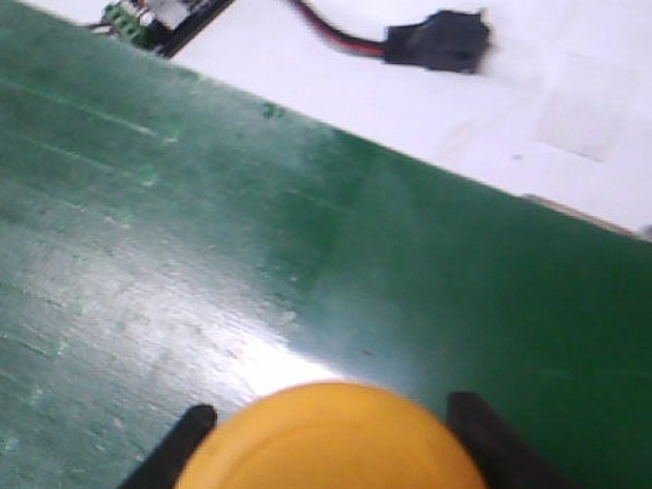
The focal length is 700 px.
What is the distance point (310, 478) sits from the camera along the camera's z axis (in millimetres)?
77

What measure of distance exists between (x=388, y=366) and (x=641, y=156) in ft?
0.48

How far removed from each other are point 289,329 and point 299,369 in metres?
0.01

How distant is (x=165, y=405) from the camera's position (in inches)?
7.78

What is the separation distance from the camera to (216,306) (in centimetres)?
20.3

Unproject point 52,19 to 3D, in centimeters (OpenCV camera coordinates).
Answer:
(-8.9, -7.3, 23.2)

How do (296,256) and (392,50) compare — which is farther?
(392,50)

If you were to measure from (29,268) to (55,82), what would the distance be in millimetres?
60

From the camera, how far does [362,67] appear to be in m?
0.29

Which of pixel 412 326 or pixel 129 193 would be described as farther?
pixel 129 193

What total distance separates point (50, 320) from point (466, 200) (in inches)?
4.97

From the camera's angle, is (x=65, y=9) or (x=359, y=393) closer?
(x=359, y=393)

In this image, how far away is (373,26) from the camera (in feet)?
0.98

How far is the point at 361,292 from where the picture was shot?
199 millimetres

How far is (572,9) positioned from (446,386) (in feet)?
0.60

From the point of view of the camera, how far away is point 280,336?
0.20m

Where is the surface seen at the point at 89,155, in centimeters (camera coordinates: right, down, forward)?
(-7.3, -2.8, 21.9)

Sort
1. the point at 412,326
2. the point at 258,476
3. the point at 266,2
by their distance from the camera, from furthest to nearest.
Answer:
the point at 266,2 → the point at 412,326 → the point at 258,476

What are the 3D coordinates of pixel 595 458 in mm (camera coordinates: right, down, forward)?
(69, 55, 181)

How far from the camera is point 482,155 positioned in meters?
0.28

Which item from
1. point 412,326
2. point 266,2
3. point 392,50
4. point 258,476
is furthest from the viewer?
point 266,2

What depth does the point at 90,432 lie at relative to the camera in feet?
0.65

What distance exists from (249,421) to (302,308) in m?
0.12
